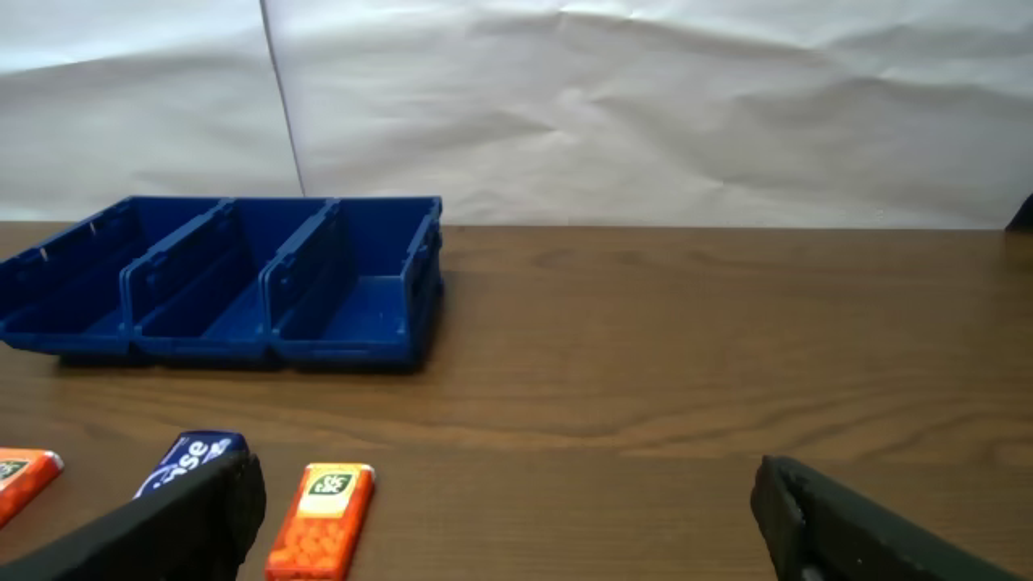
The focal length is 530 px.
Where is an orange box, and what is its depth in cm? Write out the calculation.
Pixel: (317, 538)
Endpoints: (288, 513), (357, 536)
Apparent size = √((357 − 288)² + (536 − 513)²) = 73 px
Actual size ≈ 3.8 cm
Depth = focal length × actual size / apparent size = 530 × 3.8 / 73 = 27.6 cm
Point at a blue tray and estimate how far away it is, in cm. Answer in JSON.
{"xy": [181, 280], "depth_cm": 40.3}
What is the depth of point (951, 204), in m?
0.572
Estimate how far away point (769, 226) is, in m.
0.594
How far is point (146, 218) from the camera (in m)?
0.480
